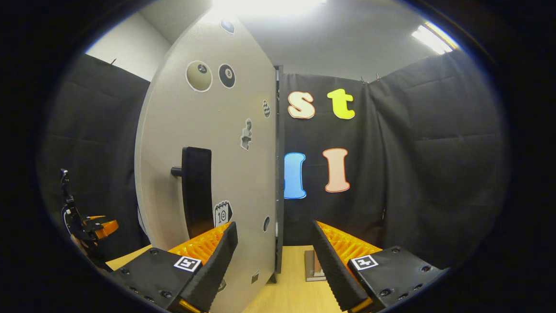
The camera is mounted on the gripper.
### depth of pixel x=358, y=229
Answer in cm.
About 71.4 centimeters from the camera.

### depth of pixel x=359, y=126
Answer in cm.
About 85.1 centimeters from the camera.

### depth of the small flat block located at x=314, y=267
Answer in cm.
About 46.5 centimeters from the camera.

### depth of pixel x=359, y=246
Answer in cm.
About 8.3 centimeters from the camera.

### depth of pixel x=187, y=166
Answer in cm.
About 12.1 centimeters from the camera.

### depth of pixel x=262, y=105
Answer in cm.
About 33.4 centimeters from the camera.

